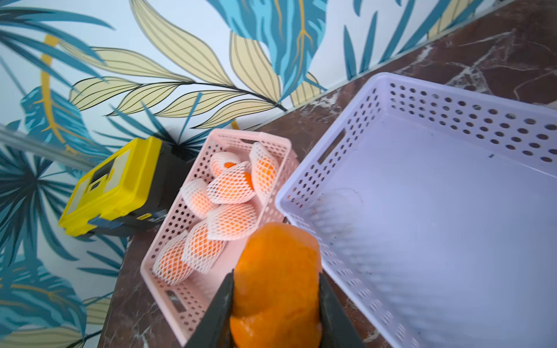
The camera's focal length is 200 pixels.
To face the pink basket at (194, 291) head-on, the hand should translate 171 mm to the left and 313 mm down.
The axial distance from the jaws to the pink basket at (194, 291) is 203 mm.
